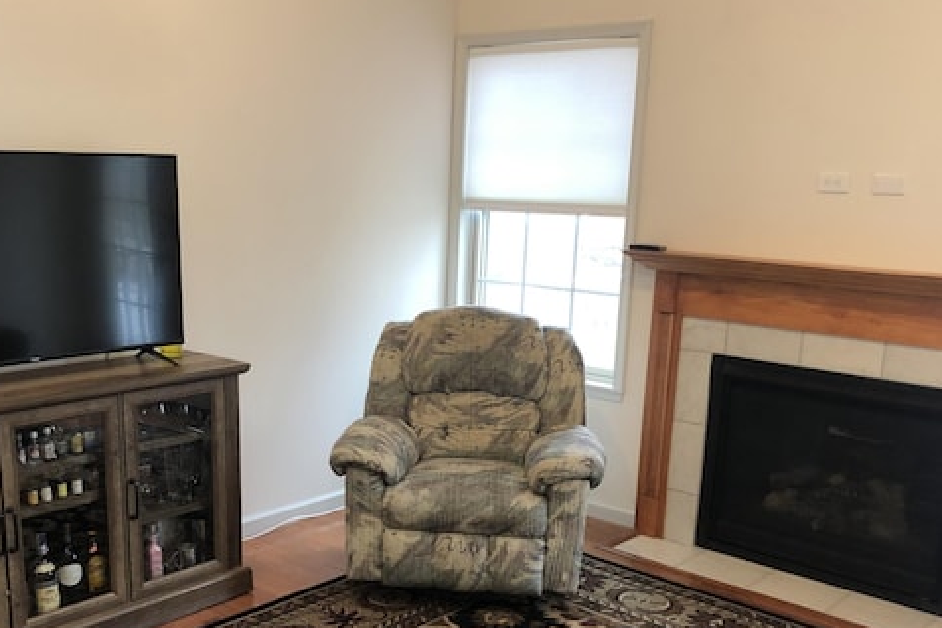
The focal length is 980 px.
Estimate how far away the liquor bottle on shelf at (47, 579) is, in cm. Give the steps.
Opposite edges: (39, 533), (47, 614)
True size ≈ 25.8 cm
Size in the image = √((47 − 39)² + (614 − 533)²) = 81 px
Depth = focal length × true size / size in the image = 980 × 25.8 / 81 = 312.1 cm
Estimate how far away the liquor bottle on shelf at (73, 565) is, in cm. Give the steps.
Opposite edges: (66, 523), (75, 604)
True size ≈ 26.5 cm
Size in the image = √((75 − 66)² + (604 − 523)²) = 81 px
Depth = focal length × true size / size in the image = 980 × 26.5 / 81 = 320.6 cm
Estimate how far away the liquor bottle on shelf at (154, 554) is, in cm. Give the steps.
Opposite edges: (153, 522), (155, 579)
True size ≈ 19.9 cm
Size in the image = √((155 − 153)² + (579 − 522)²) = 57 px
Depth = focal length × true size / size in the image = 980 × 19.9 / 57 = 342.1 cm
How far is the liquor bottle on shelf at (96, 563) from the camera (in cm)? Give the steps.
Opposite edges: (91, 531), (97, 595)
True size ≈ 21.5 cm
Size in the image = √((97 − 91)² + (595 − 531)²) = 64 px
Depth = focal length × true size / size in the image = 980 × 21.5 / 64 = 329.2 cm
